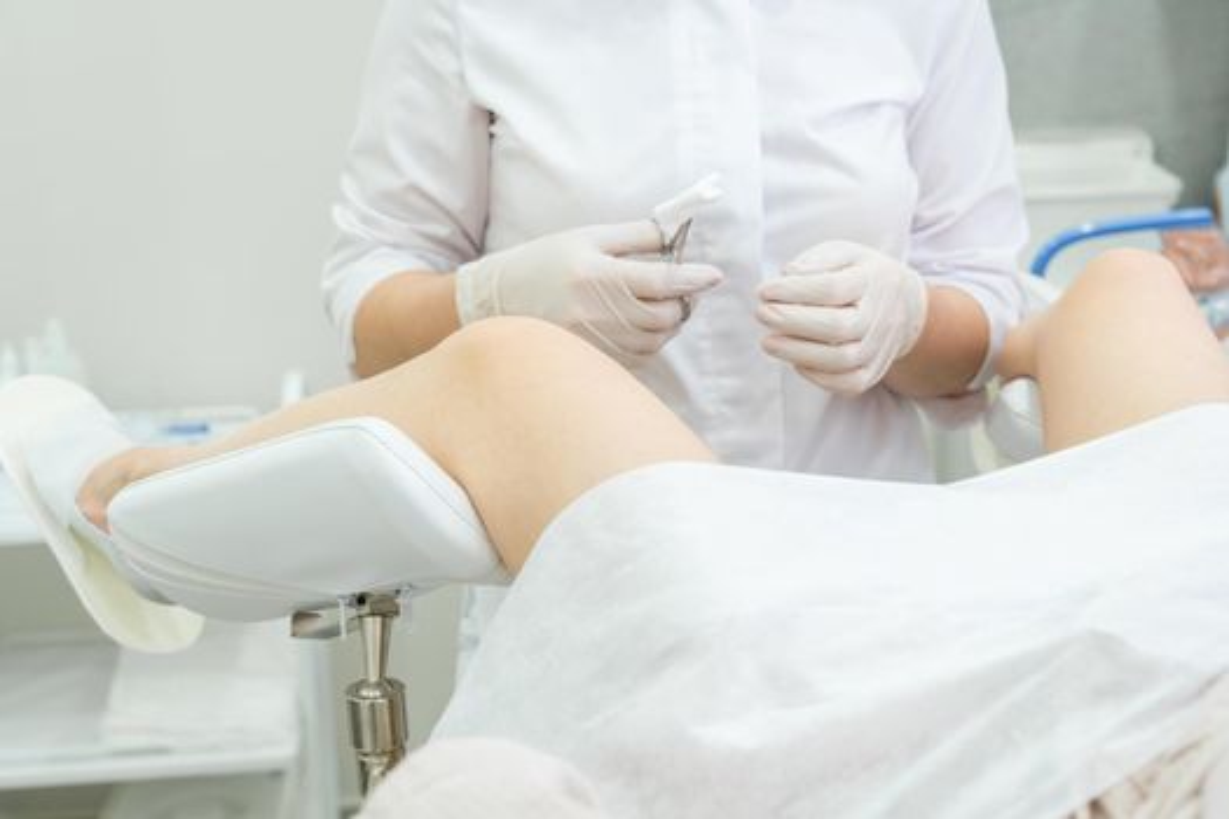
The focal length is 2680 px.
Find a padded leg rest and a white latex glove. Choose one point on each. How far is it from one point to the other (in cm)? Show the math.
Padded leg rest: at (300, 522), depth ≈ 169.5 cm
White latex glove: at (588, 286), depth ≈ 190.4 cm
Offset in the image plane ≈ 24.0 cm
Depth offset = 190.4 - 169.5 = 20.9 cm
Straight-line distance = sqrt(offset in the image plane^2 + depth offset^2) = sqrt(24.0^2 + 20.9^2) = 31.8 cm
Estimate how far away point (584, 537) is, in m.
1.560
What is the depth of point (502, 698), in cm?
157.4
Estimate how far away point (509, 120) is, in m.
2.038
